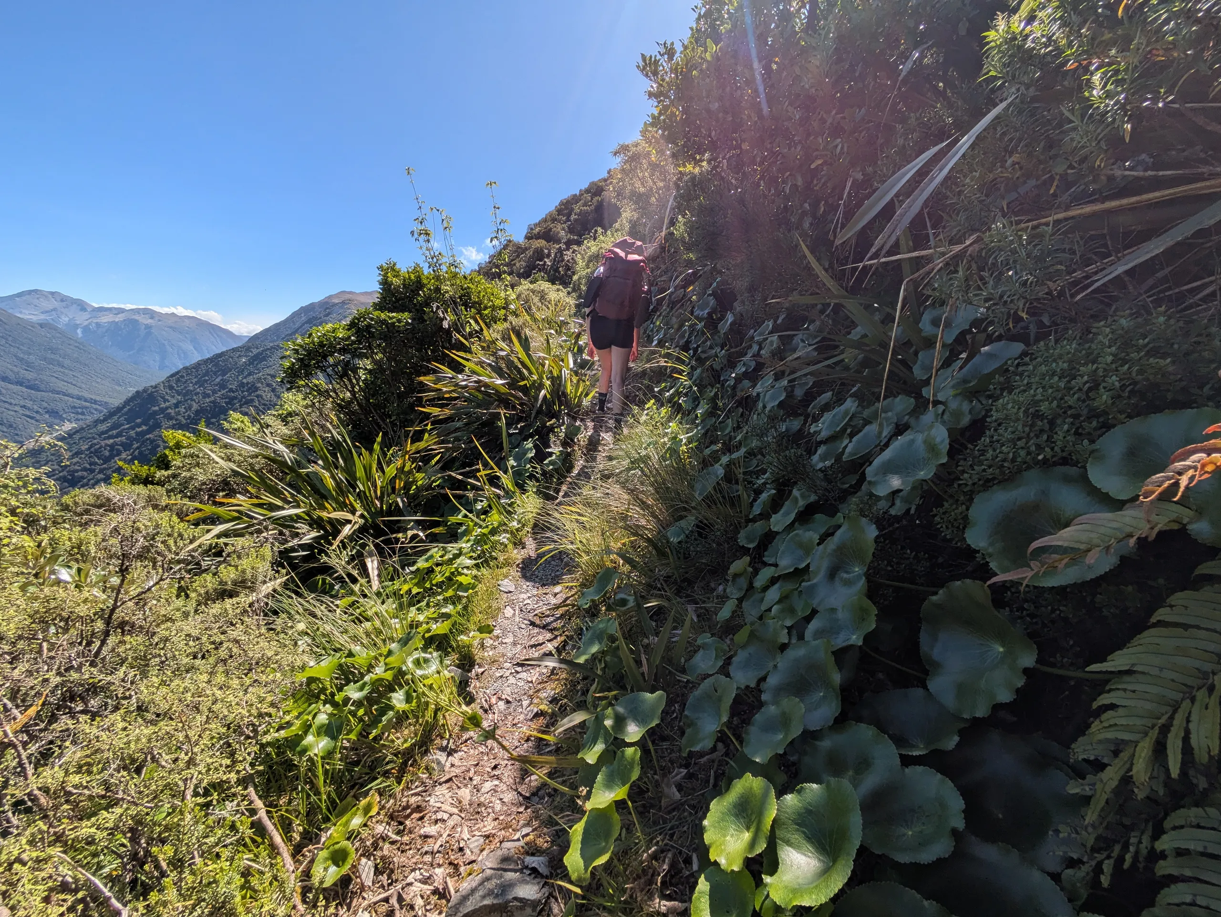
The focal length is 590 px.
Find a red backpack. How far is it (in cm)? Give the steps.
Location: (622, 281)
Edge pixels: (614, 317), (629, 239)
Apparent size = sqrt((629 - 614)**2 + (317 - 239)**2) = 79 px
Physical size ~ 63.2 cm
Distance from the camera = focal length * physical size / apparent size = 590 * 63.2 / 79 = 472.0 cm
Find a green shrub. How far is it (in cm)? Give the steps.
Location: (328, 491)
Edge pixels: (199, 505), (434, 488)
Apparent size = sqrt((434 - 199)**2 + (505 - 488)**2) = 236 px
Physical size ~ 162.6 cm
Distance from the camera = focal length * physical size / apparent size = 590 * 162.6 / 236 = 406.5 cm
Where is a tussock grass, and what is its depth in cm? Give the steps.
Location: (651, 507)
Edge pixels: (548, 529), (734, 487)
Apparent size = sqrt((734 - 548)**2 + (529 - 487)**2) = 191 px
Physical size ~ 96.5 cm
Distance from the camera = focal length * physical size / apparent size = 590 * 96.5 / 191 = 298.1 cm
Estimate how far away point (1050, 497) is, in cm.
171.1
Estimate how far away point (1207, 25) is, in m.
1.593
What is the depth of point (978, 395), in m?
1.993
